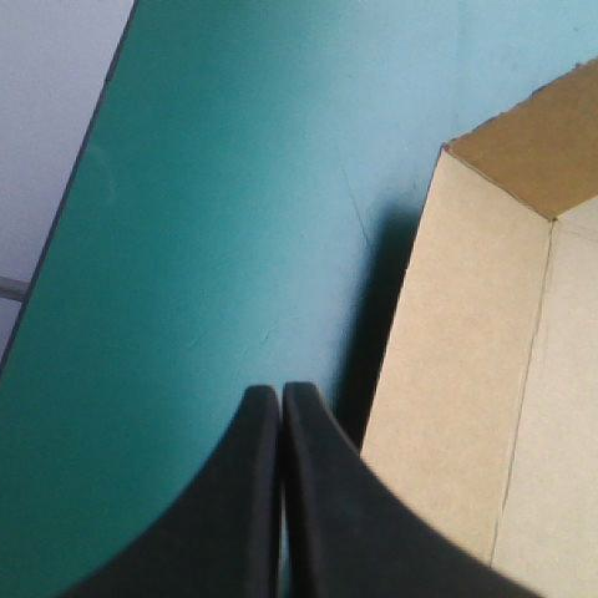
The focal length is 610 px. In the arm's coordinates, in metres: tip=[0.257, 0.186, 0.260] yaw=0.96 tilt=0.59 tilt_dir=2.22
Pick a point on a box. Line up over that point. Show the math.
Box: pixel (523, 422)
Going straight down, the gripper lands at: (200, 408)
Gap right in the picture: about 0.178 m
Gap up in the picture: about -0.013 m
Picture right, in the arm's axes = (cos(yaw), sin(yaw)) = (cos(0.96), sin(0.96)) = (0.574, 0.819)
Picture up, in the arm's axes = (-sin(yaw), cos(yaw)) = (-0.819, 0.574)
Move = gap right * picture right + gap up * picture up = 0.178 * (0.574, 0.819) + (-0.013) * (-0.819, 0.574) = (0.113, 0.138) m
New position = tip + move = (0.257, 0.186) + (0.113, 0.138) = (0.370, 0.324) m
Distance to move = sqrt(0.113^2 + 0.138^2) = 0.178 m
Lined up to begin with (within 0.02 m)? 0.178 >= 0.02, so no
